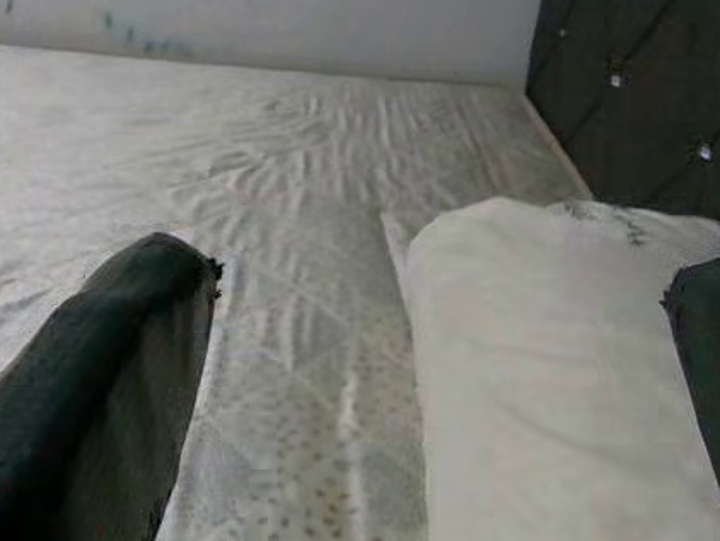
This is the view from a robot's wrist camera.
What's nearer the camera in this picture, pixel (719, 111) or pixel (393, 96)?
=> pixel (719, 111)
Tell me the distance from the camera to the white pillow @ (555, 407).
=> 46.2 cm
What's the straight distance from the white pillow @ (555, 407) over to pixel (528, 355)?
=> 6.0 cm
Distance of pixel (710, 98) from the lens?
=> 74.0 cm
I want to know how far pixel (550, 490) is from the camera.
=> 41.5 cm
Is pixel (468, 154) or is pixel (528, 355) the farther one from the camera?
=> pixel (468, 154)
